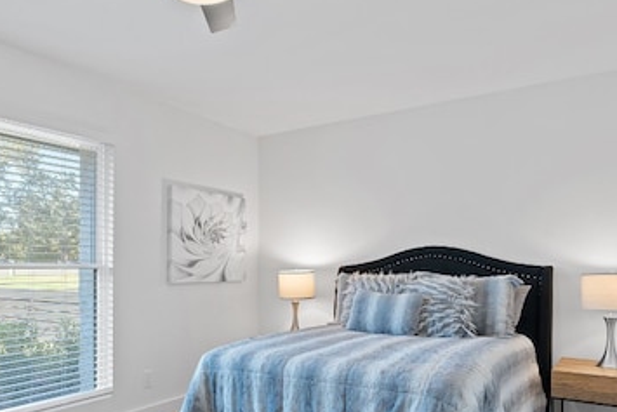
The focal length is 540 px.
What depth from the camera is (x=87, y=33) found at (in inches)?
119

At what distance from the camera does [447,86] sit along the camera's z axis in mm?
4212

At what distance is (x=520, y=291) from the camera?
12.9 feet

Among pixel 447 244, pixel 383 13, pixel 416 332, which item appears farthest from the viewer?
pixel 447 244

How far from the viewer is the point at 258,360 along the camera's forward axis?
2.72m

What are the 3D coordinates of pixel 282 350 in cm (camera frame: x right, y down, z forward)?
(-15, 79, 285)

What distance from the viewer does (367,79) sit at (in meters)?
3.98

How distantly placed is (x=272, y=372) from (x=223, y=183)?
2567 millimetres

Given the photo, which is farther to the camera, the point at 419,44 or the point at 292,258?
the point at 292,258

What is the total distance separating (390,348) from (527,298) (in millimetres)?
1492

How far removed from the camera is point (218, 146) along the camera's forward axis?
4.89 meters

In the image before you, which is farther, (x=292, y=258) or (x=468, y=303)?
(x=292, y=258)

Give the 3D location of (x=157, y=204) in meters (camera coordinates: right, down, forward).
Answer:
(-1.20, -0.01, 4.11)

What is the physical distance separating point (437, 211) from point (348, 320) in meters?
1.22

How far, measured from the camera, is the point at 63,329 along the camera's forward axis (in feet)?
10.9

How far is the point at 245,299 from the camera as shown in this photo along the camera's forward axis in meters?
5.13

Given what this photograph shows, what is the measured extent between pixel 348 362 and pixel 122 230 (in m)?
2.04

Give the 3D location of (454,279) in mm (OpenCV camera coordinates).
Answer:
(1011, 534, 3964)

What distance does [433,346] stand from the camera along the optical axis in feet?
10.1

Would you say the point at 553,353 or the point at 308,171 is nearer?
the point at 553,353

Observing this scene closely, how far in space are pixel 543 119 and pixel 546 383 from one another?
1862mm

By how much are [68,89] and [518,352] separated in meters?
3.30

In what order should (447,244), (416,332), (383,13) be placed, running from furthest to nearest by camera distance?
1. (447,244)
2. (416,332)
3. (383,13)
